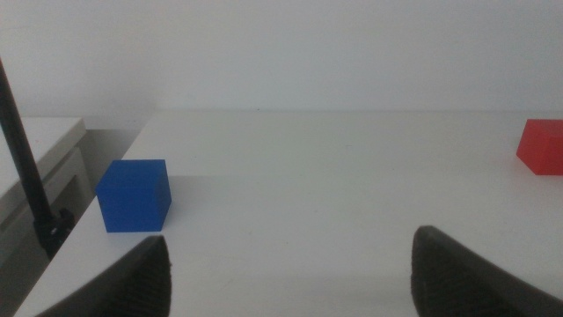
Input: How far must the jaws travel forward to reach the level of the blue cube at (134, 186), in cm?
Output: 22.8 centimetres
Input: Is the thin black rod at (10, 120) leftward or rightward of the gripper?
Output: left
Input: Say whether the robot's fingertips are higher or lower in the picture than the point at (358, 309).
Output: higher
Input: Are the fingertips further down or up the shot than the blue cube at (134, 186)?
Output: down
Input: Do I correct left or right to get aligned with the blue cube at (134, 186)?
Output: left
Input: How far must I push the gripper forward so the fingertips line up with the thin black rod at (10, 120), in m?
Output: 0.306 metres
